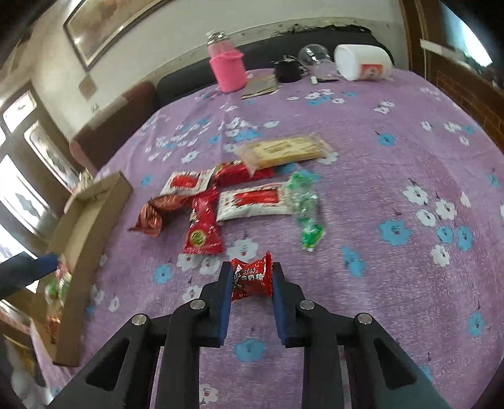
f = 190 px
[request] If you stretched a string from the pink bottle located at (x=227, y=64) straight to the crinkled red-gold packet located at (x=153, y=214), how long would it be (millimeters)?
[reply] 416 millimeters
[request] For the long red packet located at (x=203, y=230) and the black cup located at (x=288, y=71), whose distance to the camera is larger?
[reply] the black cup
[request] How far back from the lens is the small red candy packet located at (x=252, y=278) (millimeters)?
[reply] 111 millimeters
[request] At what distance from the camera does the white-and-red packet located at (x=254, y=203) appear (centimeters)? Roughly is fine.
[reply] 16 centimeters
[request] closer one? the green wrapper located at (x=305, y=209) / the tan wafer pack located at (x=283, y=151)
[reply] the green wrapper
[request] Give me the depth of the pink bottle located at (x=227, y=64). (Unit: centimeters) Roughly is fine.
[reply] 36 centimeters
